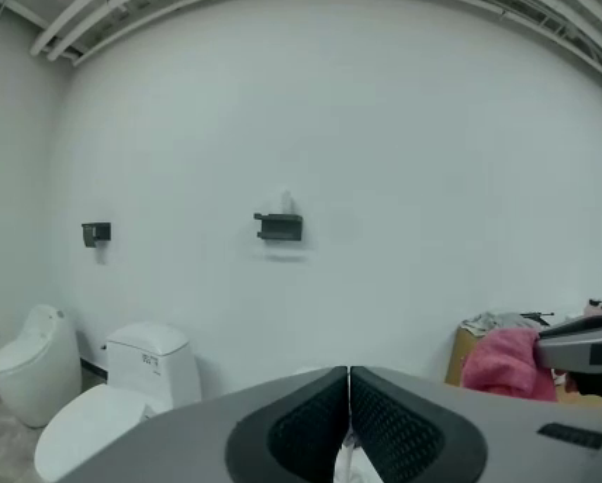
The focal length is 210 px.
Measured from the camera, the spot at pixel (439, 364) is 75.6 centimetres away.
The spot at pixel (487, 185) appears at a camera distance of 69.2 centimetres.
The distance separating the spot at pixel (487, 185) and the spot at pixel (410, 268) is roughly 52.2 centimetres.
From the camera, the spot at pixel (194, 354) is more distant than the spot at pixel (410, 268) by 22.4 centimetres.
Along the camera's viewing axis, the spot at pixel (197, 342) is 99.1 centimetres out.
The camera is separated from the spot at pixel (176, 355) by 73.3 centimetres.
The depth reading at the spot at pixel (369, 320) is 81.8 centimetres.
